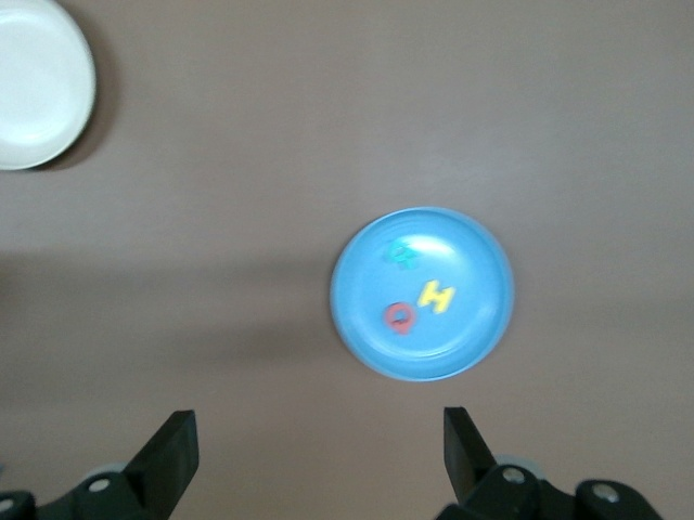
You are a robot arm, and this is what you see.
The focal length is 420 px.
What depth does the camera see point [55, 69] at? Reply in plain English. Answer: It's about 18.7 inches away.
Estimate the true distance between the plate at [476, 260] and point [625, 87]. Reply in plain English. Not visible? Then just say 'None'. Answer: roughly 9.9 inches
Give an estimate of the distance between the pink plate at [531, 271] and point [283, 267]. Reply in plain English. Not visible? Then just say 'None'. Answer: None
